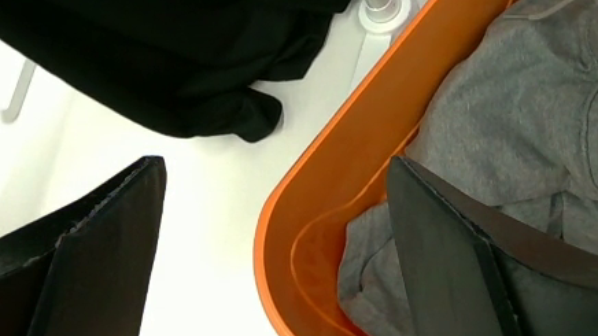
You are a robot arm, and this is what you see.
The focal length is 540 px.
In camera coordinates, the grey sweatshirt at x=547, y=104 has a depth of 14.9 inches.
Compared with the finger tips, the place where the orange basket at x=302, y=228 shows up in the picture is lower.
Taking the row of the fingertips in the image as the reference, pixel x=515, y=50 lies above it.
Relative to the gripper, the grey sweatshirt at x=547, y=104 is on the right.
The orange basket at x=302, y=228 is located 9.9 inches from the end effector's fingertips.
